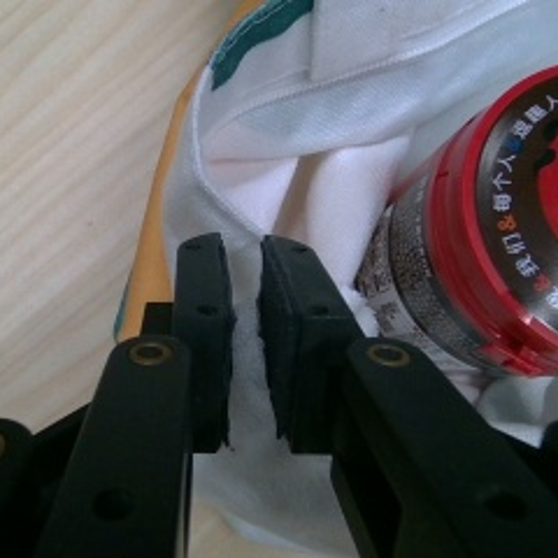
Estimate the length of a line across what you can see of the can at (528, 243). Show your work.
Actual span ≈ 6.0 cm
Endpoints: (528, 77), (528, 375)
Span in pixels = 375 - 77 = 298 px
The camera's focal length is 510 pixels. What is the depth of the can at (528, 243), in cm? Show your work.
Depth = focal length × actual span / span in pixels = 510 × 6.0 / 298 = 10.3 cm
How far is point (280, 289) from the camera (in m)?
0.09
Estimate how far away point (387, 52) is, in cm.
11.2
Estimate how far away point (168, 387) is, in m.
0.07
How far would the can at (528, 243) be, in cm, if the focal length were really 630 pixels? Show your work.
Depth = focal length × actual span / span in pixels = 630 × 6.0 / 298 = 12.7 cm
